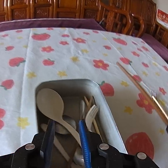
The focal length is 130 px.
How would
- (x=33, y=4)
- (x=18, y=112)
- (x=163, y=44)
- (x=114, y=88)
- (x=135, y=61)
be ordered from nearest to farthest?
1. (x=18, y=112)
2. (x=114, y=88)
3. (x=135, y=61)
4. (x=33, y=4)
5. (x=163, y=44)

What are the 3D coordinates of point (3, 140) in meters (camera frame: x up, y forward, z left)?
(-0.101, 0.171, 0.141)

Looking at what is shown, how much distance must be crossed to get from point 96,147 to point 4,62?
36.3 cm

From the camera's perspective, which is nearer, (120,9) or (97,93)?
(97,93)

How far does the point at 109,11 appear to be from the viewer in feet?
3.120

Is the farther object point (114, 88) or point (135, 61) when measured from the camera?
point (135, 61)

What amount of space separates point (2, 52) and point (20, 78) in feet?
0.537

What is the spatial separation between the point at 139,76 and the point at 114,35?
32.8 cm

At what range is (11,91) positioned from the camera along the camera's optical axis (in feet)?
0.828

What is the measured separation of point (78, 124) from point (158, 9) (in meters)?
1.841

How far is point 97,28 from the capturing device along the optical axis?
3.258 ft

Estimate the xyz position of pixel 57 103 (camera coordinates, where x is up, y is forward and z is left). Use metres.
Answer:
(-0.036, 0.230, 0.049)

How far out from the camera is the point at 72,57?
39.1 centimetres

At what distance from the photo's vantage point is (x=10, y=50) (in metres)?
0.370

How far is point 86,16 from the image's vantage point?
1144 mm

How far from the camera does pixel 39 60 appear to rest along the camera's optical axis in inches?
13.78

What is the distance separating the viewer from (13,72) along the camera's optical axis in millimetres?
295
